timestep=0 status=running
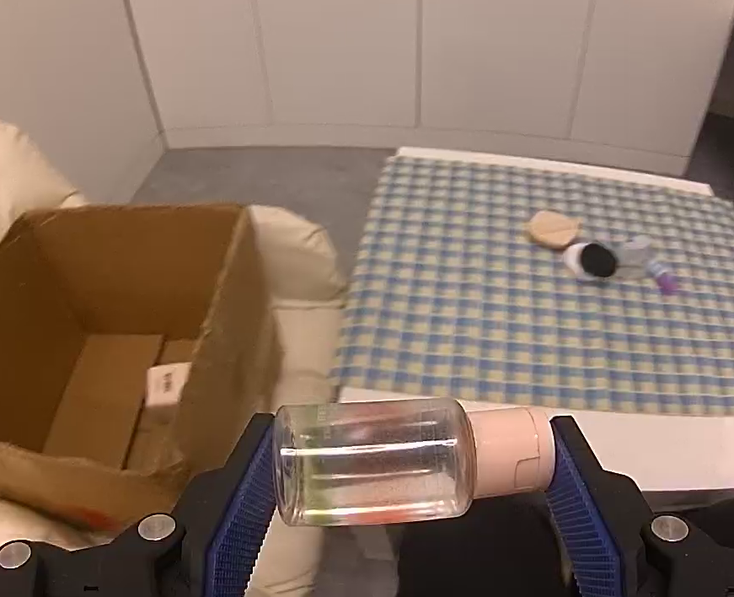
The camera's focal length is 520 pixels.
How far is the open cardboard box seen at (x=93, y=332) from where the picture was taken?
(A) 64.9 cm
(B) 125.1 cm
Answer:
(A)
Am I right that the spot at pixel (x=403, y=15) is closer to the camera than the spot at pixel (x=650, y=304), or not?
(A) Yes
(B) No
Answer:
(B)
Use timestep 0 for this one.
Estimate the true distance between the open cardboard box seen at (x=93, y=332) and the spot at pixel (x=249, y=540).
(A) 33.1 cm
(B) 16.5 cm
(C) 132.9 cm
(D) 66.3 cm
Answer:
(D)
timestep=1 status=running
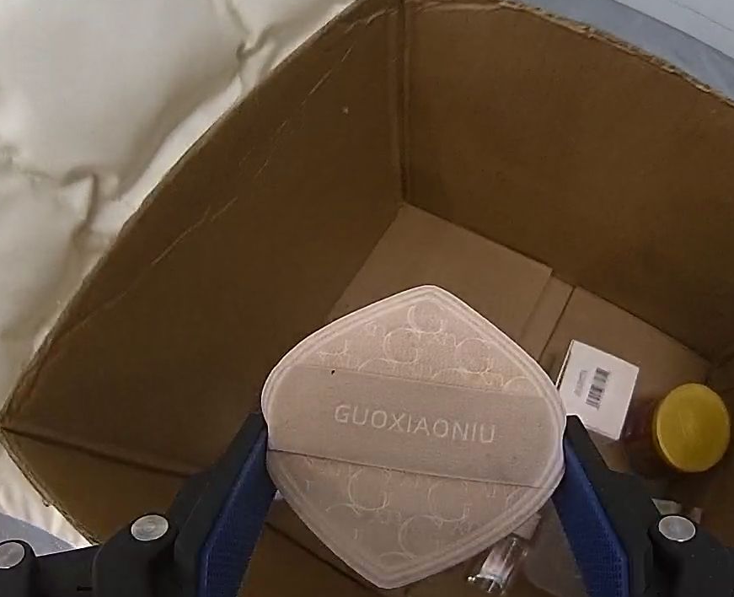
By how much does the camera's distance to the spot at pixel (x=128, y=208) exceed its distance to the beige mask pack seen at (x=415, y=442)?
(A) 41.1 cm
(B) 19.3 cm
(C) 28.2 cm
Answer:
(B)
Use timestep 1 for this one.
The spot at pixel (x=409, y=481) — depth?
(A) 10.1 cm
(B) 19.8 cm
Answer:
(A)
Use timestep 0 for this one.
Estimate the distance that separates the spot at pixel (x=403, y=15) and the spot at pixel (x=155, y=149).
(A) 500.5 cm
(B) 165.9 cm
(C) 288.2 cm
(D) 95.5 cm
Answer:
(D)
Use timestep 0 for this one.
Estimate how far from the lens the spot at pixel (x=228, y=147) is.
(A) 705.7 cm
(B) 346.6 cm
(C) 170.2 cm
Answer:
(C)
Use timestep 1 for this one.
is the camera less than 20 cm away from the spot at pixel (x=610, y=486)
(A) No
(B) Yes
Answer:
(B)
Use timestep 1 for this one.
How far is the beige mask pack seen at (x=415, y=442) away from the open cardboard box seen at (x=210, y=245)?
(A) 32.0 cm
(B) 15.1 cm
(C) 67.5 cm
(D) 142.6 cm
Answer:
(B)
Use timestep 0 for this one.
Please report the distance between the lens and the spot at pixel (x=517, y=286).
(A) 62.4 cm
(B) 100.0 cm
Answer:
(A)
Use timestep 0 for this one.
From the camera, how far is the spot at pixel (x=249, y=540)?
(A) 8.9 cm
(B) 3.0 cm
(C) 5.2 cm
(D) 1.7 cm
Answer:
(A)
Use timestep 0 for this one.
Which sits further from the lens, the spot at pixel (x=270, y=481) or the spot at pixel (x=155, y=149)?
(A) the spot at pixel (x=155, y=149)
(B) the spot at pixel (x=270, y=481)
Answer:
(A)
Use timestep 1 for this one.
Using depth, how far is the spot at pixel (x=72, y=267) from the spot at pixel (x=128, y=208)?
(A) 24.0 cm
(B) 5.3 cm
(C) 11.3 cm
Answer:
(B)
